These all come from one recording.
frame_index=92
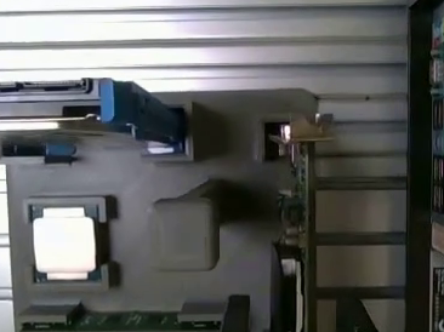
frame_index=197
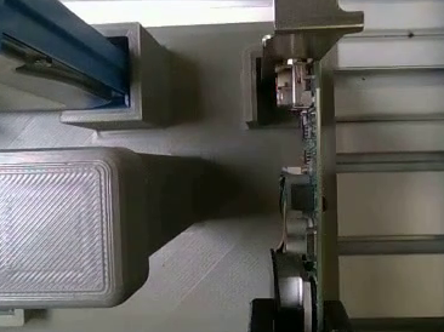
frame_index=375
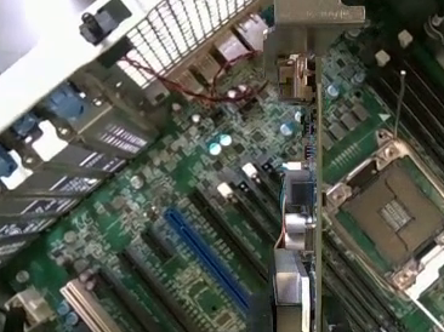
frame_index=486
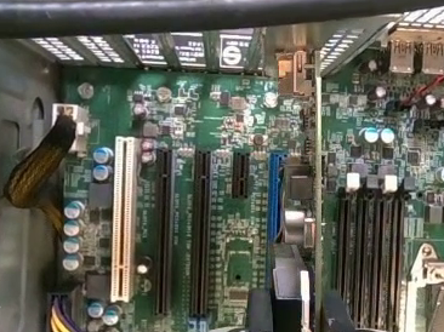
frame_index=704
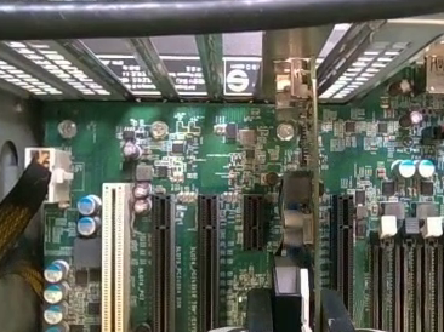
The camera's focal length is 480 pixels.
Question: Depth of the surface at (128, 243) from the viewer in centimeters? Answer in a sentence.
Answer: The camera is separated from the surface at (128, 243) by 21.8 cm.

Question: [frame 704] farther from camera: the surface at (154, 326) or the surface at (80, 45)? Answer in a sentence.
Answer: As for the surface at (154, 326) and the surface at (80, 45), the farther away is the surface at (154, 326).

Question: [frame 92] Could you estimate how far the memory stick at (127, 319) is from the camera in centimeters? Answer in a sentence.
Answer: The z-distance from the camera to the memory stick at (127, 319) is 33.4 cm.

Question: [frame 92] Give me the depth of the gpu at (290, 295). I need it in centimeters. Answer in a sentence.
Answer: The picture puts the gpu at (290, 295) at a depth of 25.7 cm.

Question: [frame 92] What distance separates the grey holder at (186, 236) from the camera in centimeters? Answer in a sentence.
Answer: Seen from the camera, the grey holder at (186, 236) lies at a depth of 19.6 cm.

